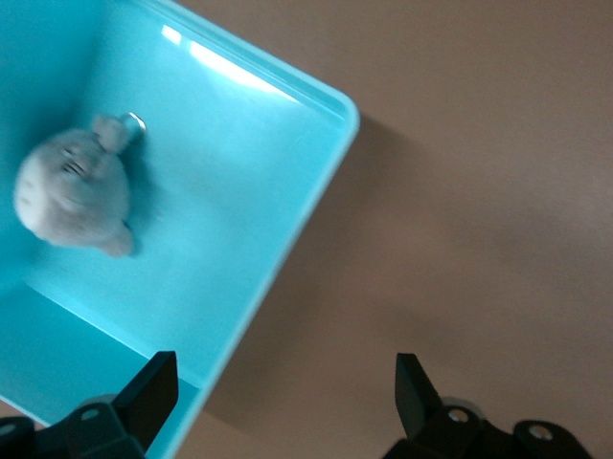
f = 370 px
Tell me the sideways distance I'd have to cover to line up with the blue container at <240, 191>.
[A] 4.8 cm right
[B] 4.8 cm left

[B]

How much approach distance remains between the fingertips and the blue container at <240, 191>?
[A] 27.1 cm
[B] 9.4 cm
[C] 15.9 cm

[C]

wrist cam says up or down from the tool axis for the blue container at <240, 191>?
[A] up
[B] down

[A]

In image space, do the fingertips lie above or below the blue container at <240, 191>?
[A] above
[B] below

[B]

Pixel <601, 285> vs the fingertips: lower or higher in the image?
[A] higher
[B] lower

[A]

